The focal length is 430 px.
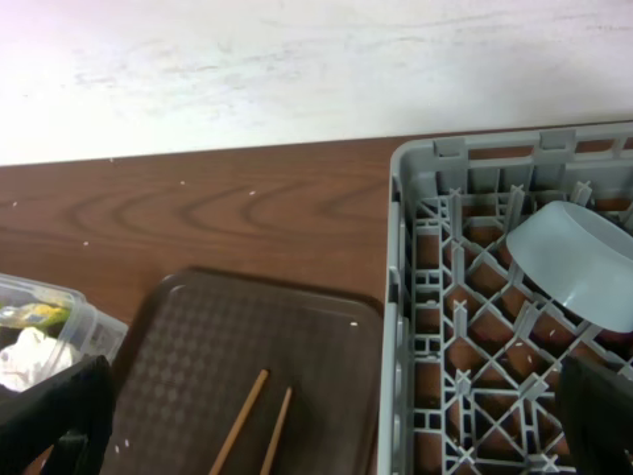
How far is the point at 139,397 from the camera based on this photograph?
47.7cm

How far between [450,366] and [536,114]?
30.2cm

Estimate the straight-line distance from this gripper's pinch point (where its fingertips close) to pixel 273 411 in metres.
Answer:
0.361

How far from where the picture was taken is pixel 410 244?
1.420 feet

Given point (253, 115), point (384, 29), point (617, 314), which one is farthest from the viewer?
point (253, 115)

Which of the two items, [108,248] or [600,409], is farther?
[108,248]

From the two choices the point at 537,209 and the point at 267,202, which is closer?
the point at 537,209

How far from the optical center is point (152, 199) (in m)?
0.621

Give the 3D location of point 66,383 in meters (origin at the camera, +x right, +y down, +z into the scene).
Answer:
(-0.046, 0.027, 0.081)

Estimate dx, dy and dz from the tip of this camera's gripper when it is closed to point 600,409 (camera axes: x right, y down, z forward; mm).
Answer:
(47, -2, -19)

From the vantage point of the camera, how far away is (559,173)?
403 millimetres

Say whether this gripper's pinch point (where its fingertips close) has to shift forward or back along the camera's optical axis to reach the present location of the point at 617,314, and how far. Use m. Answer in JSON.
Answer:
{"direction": "forward", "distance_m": 0.196}

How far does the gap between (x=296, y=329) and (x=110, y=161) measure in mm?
437

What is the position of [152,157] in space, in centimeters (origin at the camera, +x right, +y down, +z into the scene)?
(-24.8, -12.1, 66.3)

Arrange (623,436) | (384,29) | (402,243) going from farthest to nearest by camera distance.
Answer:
(384,29), (402,243), (623,436)

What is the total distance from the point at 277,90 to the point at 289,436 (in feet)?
1.243

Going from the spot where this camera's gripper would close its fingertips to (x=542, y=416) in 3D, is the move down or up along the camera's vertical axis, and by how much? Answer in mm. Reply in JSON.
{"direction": "down", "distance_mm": 114}

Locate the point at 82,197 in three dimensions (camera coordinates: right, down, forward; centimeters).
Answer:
(-35.4, -6.1, 66.6)

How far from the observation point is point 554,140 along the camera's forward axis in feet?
1.229

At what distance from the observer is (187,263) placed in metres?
0.548

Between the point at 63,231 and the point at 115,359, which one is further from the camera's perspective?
the point at 63,231

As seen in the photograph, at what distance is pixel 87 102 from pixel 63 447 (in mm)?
604

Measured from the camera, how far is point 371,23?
0.412 meters

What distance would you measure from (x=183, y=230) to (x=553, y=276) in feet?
1.457

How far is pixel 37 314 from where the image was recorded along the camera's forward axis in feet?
1.649

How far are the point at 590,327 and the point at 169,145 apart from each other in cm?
57.7

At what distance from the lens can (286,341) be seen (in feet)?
1.499
